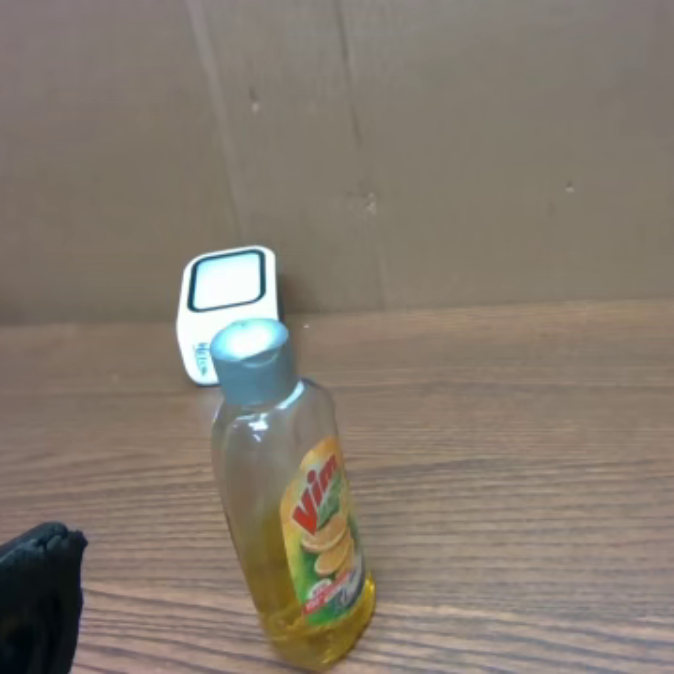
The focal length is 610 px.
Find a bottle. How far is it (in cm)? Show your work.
Location: (276, 440)
Edge pixels: (223, 507), (347, 478)
Apparent size = sqrt((347 - 223)^2 + (507 - 478)^2) = 127 px
Actual size: about 5.3 cm
Distance = focal length * actual size / apparent size = 610 * 5.3 / 127 = 25.5 cm
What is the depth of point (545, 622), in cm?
28.8
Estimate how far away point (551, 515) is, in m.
0.351
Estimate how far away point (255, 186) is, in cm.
63.0
